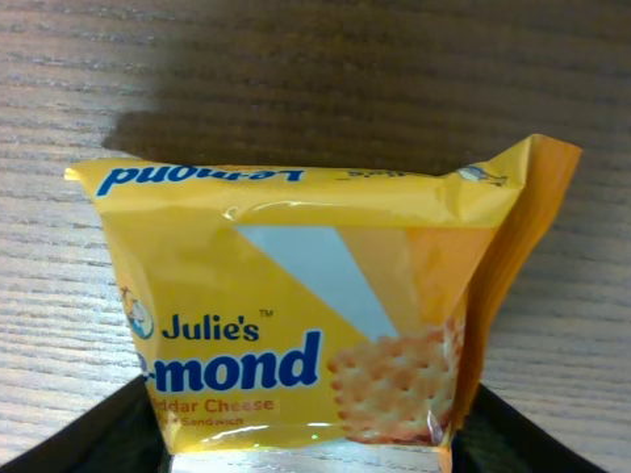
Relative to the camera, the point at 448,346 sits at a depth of 6.8 cm.
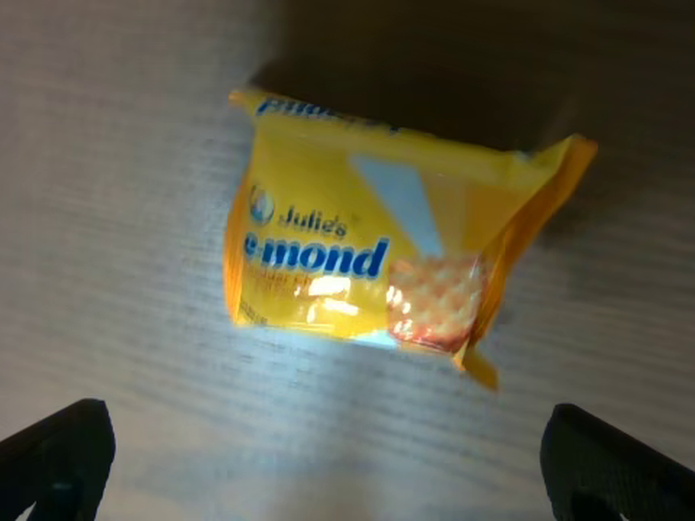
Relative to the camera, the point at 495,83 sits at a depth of 10.7 cm.
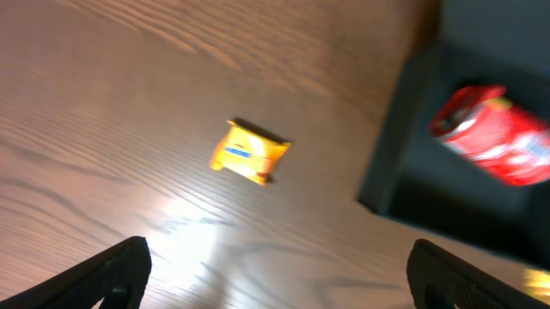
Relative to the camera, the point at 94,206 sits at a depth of 35.4 cm.
